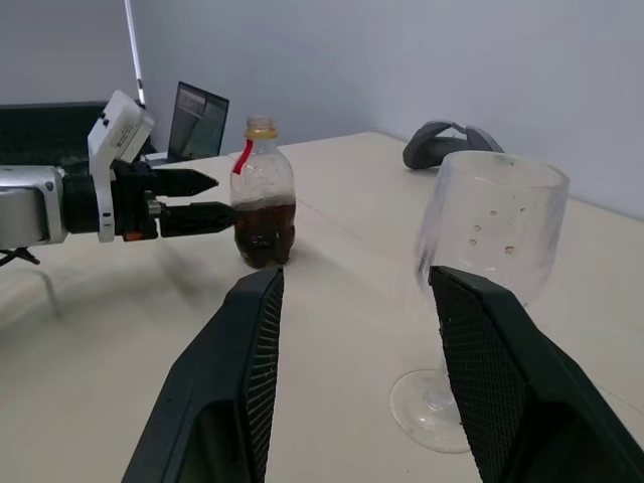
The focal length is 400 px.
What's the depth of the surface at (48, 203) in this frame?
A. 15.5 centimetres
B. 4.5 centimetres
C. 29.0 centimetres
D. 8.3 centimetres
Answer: C
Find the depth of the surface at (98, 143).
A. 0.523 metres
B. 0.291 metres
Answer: B
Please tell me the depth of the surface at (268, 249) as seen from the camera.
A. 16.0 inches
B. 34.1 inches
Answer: A
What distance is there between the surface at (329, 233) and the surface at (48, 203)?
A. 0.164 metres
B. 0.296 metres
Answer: B
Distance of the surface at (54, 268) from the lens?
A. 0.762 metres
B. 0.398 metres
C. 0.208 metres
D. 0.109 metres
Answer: B
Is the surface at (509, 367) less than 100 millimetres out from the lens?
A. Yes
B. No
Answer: A
